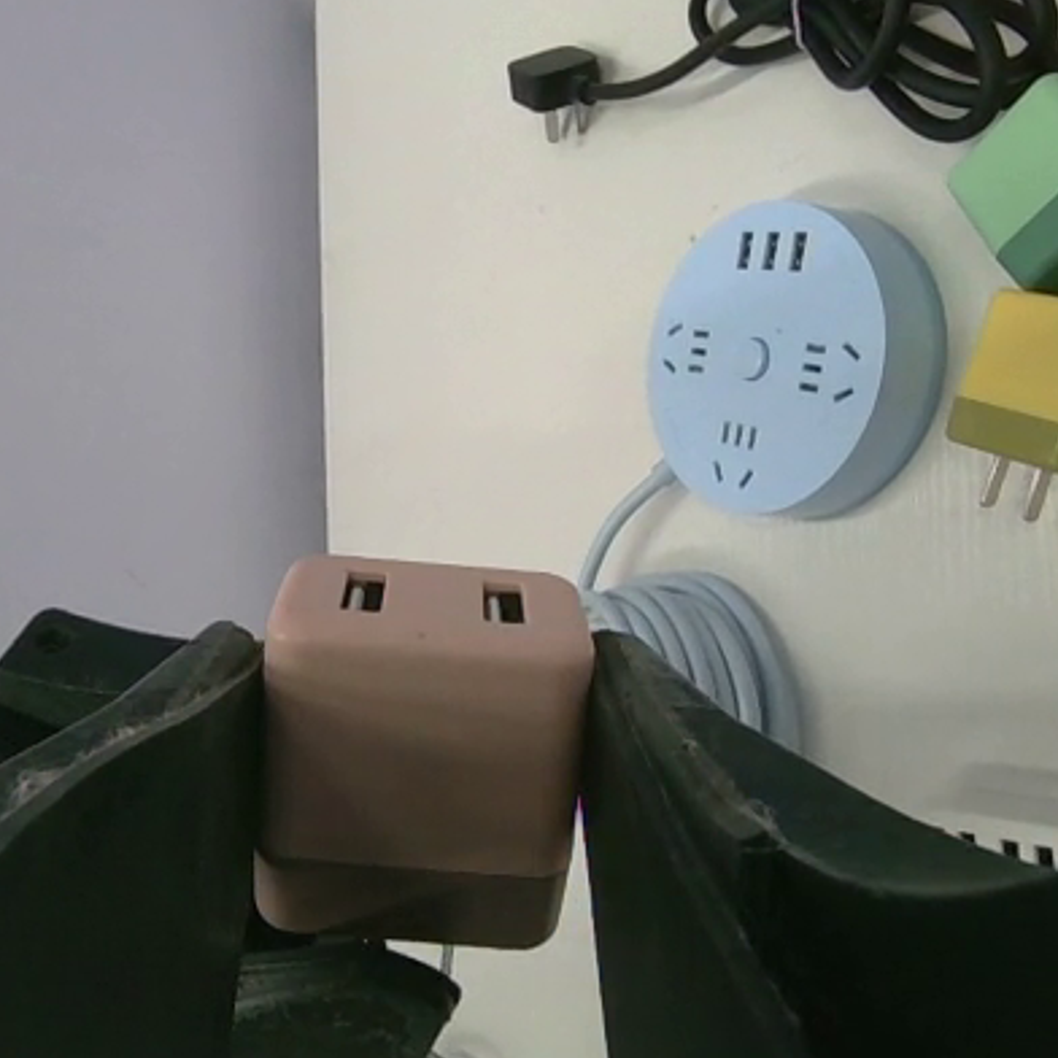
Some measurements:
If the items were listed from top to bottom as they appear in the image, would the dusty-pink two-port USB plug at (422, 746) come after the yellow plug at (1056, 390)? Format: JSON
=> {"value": "yes"}
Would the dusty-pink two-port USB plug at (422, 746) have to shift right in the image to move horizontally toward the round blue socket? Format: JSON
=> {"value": "yes"}
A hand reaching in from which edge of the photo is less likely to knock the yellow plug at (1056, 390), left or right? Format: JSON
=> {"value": "left"}
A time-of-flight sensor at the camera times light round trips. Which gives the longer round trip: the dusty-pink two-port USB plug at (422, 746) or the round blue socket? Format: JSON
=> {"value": "the round blue socket"}
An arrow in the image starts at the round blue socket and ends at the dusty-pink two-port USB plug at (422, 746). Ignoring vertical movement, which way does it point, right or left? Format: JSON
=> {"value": "left"}
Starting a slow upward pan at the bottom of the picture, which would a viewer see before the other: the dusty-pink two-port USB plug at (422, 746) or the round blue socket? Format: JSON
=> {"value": "the dusty-pink two-port USB plug"}
